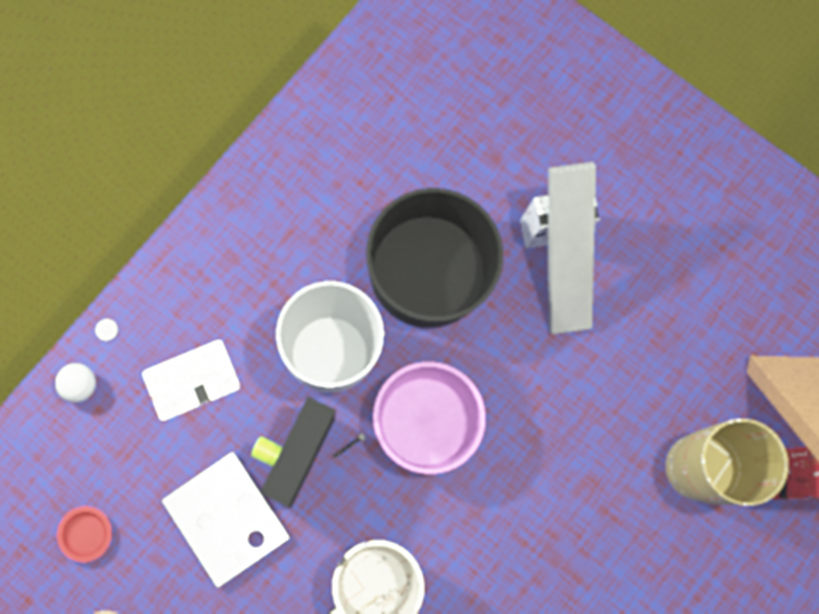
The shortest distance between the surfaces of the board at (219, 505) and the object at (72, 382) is 5.0 in.
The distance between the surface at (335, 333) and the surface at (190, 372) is 6.1 in.
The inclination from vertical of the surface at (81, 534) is 90°.
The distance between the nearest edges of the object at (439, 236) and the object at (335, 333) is 0.8 in.
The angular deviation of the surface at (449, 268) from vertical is 90°.
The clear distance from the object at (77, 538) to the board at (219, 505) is 2.2 in.
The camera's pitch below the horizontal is 78°.
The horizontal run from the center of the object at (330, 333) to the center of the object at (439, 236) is 5.3 in.
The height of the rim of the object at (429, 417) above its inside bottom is 1.9 in.
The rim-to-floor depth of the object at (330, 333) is 4.7 in.
